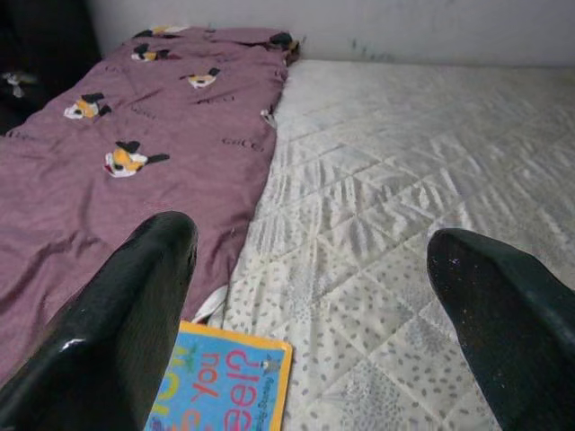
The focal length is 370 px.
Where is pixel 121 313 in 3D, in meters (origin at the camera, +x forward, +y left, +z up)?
(0.060, 0.027, -0.016)

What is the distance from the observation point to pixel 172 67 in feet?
3.785

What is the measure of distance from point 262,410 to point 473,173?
2.076 ft

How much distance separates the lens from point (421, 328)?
47.1 centimetres

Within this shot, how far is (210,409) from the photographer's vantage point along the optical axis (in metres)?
0.381

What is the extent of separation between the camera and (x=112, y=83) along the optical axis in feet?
3.463

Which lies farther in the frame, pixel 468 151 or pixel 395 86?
pixel 395 86

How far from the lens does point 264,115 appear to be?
90.5 cm

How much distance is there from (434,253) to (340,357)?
37.7 cm

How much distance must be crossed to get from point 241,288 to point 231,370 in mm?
129

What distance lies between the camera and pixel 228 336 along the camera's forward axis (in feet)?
1.470

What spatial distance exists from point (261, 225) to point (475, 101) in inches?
32.48

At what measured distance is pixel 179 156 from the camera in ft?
2.510

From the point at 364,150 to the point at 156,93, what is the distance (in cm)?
59.3

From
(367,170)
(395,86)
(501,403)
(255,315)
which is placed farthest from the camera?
(395,86)

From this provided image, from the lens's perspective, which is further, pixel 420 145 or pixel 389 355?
pixel 420 145

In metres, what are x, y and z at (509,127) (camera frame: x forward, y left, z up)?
(0.939, -0.568, 0.226)

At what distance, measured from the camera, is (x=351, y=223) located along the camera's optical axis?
2.075 ft

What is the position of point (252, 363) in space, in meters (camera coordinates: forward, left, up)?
(0.425, 0.041, -0.171)

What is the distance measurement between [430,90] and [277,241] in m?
0.829

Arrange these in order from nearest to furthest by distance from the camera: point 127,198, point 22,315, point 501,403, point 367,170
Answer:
1. point 501,403
2. point 22,315
3. point 127,198
4. point 367,170

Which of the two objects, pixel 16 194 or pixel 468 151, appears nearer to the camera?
pixel 16 194

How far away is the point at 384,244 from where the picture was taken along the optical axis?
59.2cm
